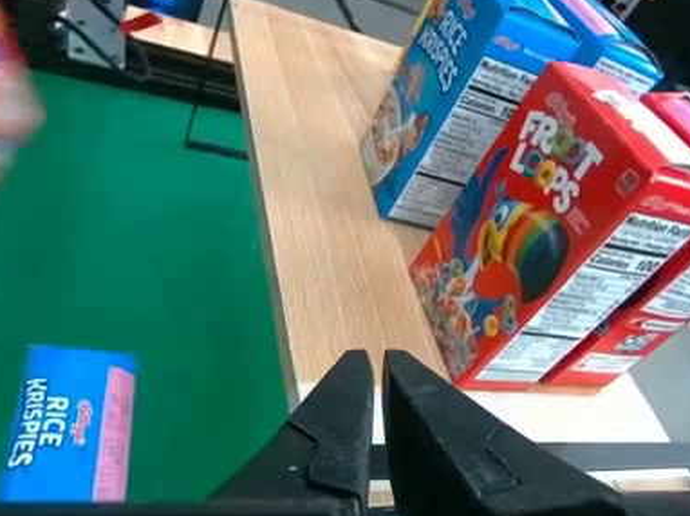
check: width of the red box located at (591, 195) < 20 centimeters?

yes

Work out how long the red box located at (591, 195) is. (in centimetres) Round it.

12

From the camera, how far is the blue cereal box located at (69, 444) in centimetres? Round it.

20

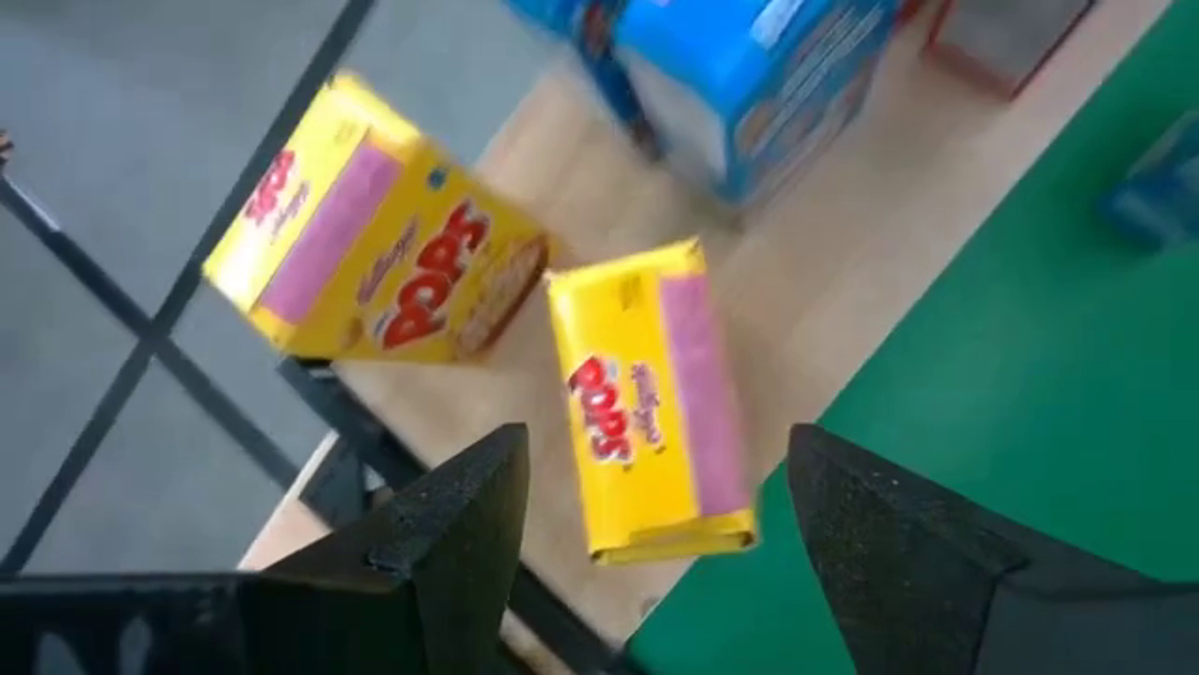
check: width of the yellow box located at (377, 261) < 20 centimeters?

yes

From the camera, how far is the blue cereal box located at (752, 68) in centimetres? Round it.

14

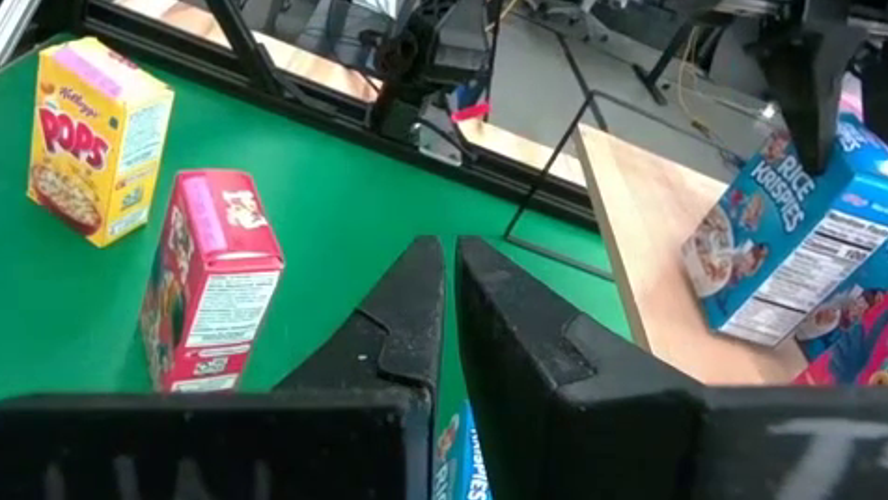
check: width of the blue box located at (793, 230) < 20 centimeters?

yes

From the camera, how far is the blue box located at (793, 230) in centimetres? Round it.

32

